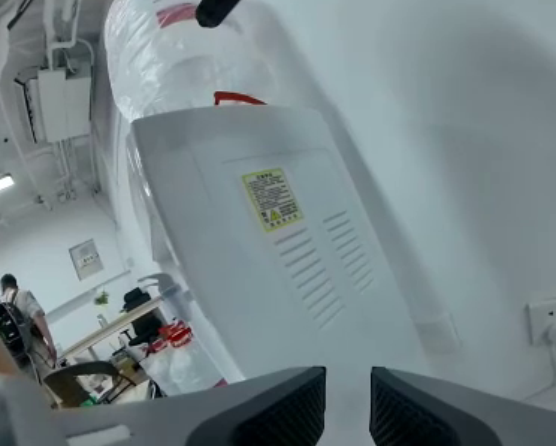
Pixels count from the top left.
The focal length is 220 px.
Question: Give an estimate of the distance between the surface at <499, 213> and the surface at <174, 190>.
A: 0.847 m
B: 1.814 m
C: 3.887 m
D: 0.395 m
Answer: D

Question: Am I right that the surface at <344, 280> is closer to the camera than the surface at <174, 190>, or not?
A: No
B: Yes
Answer: A

Question: The surface at <514, 376> is how far from the camera?
A: 0.202 m
B: 0.117 m
Answer: A

